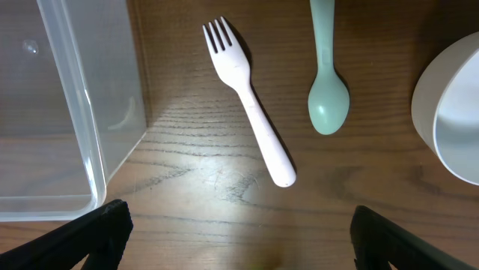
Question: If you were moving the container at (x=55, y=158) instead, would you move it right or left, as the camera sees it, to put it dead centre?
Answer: Right.

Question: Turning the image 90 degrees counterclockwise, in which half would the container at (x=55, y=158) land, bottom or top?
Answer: Bottom.

